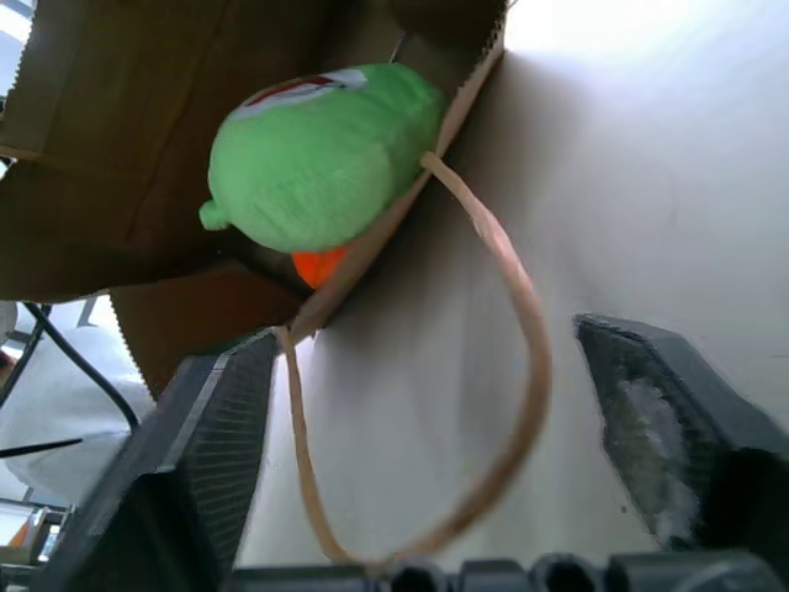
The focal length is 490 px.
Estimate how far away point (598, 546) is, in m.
0.110
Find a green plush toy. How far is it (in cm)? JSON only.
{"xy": [311, 159], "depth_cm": 16.6}
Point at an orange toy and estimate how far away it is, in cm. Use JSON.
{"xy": [316, 268], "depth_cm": 21.3}
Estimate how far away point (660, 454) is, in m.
0.072
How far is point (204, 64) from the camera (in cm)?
22.1
